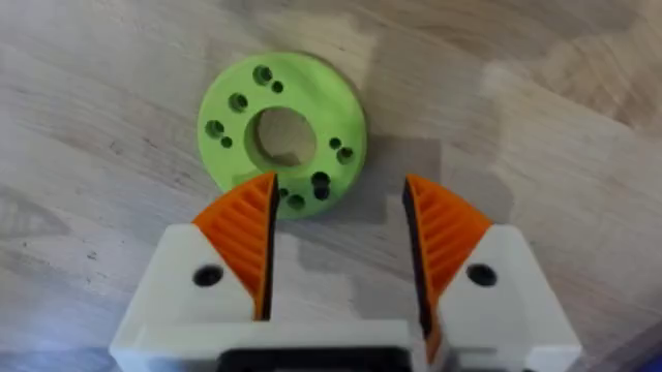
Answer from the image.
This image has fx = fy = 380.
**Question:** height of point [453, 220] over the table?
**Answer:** 4 inches

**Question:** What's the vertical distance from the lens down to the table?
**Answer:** 8 inches

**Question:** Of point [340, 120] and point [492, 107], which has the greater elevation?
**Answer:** Point [340, 120]

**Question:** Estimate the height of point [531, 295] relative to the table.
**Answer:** 6 inches

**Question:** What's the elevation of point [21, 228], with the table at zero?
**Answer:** 0 inches

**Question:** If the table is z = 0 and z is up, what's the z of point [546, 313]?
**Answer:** 6 inches

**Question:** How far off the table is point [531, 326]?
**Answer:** 6 inches

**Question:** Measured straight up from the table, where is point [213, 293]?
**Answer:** 6 inches

